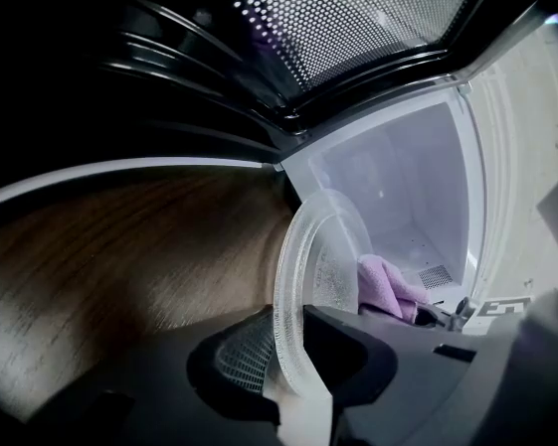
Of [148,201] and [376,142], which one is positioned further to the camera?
[376,142]

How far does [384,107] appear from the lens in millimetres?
104

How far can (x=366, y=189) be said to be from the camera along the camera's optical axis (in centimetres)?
38.2

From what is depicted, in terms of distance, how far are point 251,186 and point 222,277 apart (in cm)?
8.7

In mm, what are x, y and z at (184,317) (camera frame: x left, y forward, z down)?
(48, 60, 46)

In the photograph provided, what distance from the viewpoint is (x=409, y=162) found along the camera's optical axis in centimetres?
27.3

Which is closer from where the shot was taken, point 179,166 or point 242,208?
point 179,166

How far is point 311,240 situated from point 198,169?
0.11 meters

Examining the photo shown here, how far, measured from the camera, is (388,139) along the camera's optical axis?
0.968 feet

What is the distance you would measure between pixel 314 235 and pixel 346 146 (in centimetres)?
33.4

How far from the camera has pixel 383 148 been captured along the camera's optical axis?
0.32m

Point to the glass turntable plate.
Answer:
(320, 258)

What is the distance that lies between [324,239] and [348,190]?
320mm

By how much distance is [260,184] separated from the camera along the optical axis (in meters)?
0.15

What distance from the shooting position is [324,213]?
147 millimetres

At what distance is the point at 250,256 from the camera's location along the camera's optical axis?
0.11 metres

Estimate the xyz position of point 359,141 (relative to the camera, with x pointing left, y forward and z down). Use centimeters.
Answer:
(-20.3, 33.3, -21.3)

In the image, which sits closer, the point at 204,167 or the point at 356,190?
the point at 204,167
